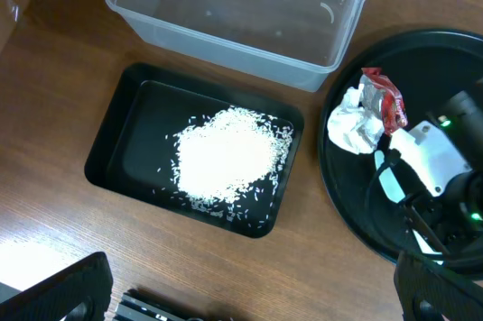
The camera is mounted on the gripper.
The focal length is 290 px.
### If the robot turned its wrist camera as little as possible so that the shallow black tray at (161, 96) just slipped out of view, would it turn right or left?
Right

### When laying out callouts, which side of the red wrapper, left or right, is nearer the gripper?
Left

